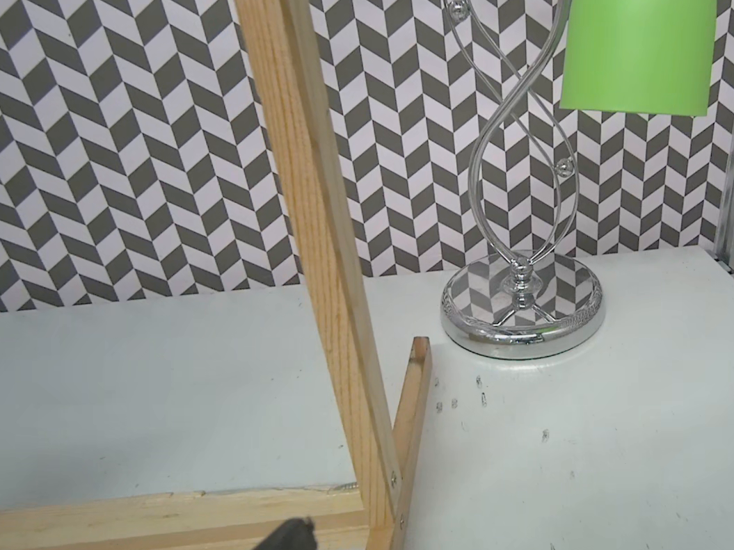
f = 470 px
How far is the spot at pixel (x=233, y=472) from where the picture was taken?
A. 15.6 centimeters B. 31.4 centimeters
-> B
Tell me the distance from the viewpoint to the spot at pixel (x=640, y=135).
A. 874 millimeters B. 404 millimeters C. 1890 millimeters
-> B
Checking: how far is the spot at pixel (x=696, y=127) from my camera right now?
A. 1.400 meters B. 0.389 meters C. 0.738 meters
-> B
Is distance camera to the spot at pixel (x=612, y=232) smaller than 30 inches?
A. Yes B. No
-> A
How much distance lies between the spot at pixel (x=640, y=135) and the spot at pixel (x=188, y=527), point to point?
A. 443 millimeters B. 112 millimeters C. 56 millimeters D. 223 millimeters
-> A
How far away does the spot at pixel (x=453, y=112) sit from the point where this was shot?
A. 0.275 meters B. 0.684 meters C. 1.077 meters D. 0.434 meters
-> D
